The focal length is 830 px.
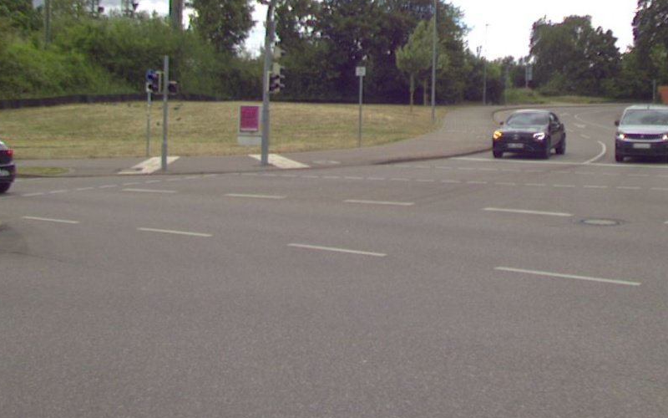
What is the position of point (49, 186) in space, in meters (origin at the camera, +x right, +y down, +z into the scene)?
(-7.20, -0.57, 21.45)

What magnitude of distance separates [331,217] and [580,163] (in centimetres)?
1556

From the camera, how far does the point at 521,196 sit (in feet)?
52.2

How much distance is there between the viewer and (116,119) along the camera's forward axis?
42302 millimetres

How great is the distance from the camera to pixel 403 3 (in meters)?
74.6

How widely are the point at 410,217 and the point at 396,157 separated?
49.1 ft

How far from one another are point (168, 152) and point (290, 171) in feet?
22.4

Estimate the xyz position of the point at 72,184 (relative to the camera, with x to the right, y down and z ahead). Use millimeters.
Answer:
(-6889, -654, 22307)

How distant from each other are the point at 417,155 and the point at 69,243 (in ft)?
61.6

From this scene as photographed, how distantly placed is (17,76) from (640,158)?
1345 inches

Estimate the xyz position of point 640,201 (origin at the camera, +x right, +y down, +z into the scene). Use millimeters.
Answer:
(5397, -122, 14530)

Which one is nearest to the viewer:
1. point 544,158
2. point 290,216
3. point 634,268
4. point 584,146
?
point 634,268

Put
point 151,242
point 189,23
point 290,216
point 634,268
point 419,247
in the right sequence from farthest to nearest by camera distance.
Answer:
point 189,23 → point 290,216 → point 151,242 → point 419,247 → point 634,268

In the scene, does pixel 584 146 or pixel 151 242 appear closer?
pixel 151 242

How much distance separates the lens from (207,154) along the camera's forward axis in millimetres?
28869

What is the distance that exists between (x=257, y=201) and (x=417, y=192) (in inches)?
135

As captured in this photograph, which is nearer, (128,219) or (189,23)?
(128,219)

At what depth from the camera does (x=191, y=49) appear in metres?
57.0

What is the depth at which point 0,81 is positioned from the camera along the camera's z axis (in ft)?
147

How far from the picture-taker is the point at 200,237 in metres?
11.7

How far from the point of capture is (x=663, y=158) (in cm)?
2520

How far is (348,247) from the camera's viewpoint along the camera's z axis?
10373 mm

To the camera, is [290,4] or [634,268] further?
[290,4]
